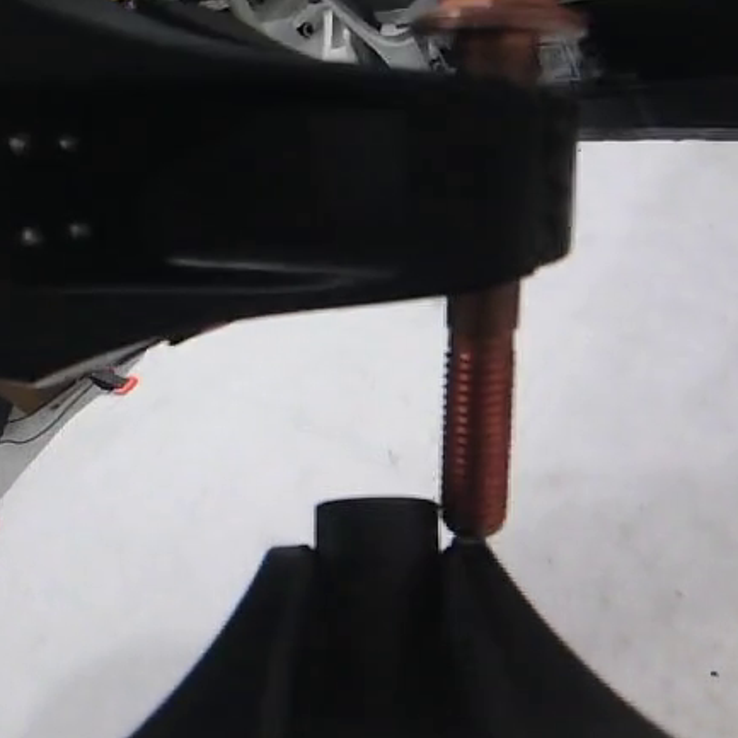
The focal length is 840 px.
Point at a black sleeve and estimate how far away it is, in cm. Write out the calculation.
Location: (377, 646)
Opposite edges: (319, 636), (440, 636)
Size in the image = 440 - 319 = 121 px
True size ~ 1.5 cm
Distance from the camera = focal length * true size / size in the image = 840 * 1.5 / 121 = 10.4 cm
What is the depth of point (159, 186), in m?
0.123
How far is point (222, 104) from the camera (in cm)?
11.8
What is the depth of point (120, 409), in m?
0.662
